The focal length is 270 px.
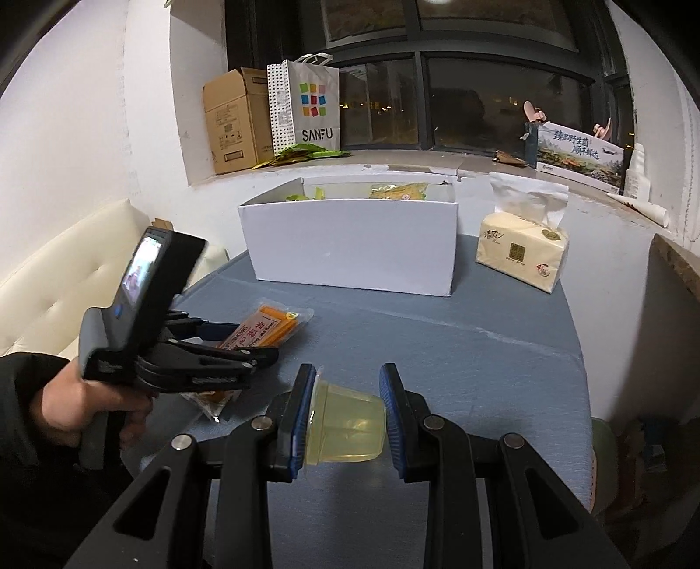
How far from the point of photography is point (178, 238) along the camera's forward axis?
0.424 feet

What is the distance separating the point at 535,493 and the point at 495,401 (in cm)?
16.8

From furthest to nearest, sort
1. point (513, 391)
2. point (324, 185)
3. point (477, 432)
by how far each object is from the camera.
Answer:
point (324, 185), point (513, 391), point (477, 432)

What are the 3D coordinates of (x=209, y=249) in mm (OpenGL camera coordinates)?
(-496, 195, -882)

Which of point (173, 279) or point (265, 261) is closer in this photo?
point (173, 279)

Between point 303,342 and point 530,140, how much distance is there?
874 mm

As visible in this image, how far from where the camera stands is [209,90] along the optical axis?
2.162 feet

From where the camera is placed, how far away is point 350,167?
528 millimetres

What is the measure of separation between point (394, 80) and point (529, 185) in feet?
2.845

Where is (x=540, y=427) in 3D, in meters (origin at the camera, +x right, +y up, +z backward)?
(0.160, -0.102, -0.159)

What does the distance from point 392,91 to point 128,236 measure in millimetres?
1328

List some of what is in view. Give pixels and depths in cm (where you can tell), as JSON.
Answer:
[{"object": "blue table", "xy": [481, 341], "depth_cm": 25.0}, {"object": "clear yellowish jelly cup", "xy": [346, 426]}, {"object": "cardboard carton", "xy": [236, 122], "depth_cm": 72.7}, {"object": "cake packet", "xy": [267, 328], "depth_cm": 26.2}, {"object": "tissue pack", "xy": [521, 248], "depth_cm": 30.9}, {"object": "white box", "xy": [350, 244], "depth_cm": 31.4}]

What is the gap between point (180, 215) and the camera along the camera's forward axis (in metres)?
0.940

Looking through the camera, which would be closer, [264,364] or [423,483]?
[423,483]

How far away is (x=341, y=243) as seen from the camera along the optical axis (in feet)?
1.040

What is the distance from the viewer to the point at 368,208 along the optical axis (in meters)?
0.281

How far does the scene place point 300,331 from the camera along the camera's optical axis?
0.955 feet

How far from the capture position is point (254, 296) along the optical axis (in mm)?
359
